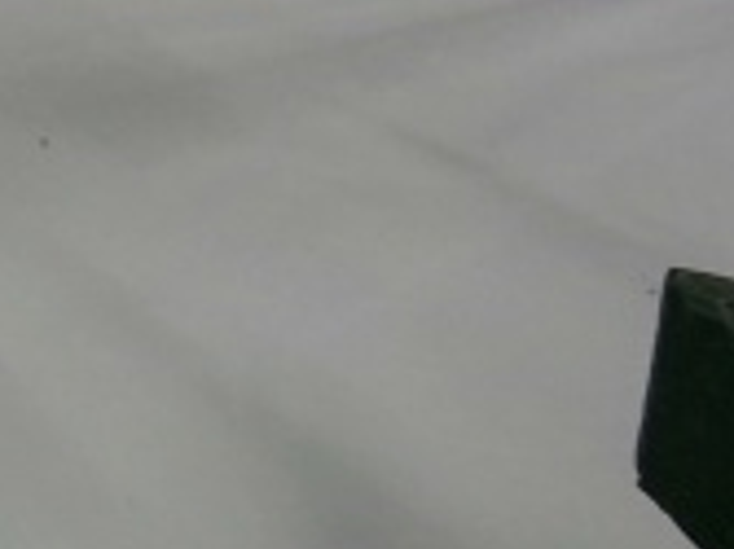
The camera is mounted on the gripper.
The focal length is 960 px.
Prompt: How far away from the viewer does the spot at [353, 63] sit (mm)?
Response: 252 mm

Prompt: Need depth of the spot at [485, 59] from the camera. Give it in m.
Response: 0.249 m

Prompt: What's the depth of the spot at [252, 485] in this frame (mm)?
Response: 171 mm

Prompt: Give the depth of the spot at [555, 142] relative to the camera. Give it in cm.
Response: 22.6 cm

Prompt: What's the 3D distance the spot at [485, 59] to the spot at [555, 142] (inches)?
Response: 1.4 in

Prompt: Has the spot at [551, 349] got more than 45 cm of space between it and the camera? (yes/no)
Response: no

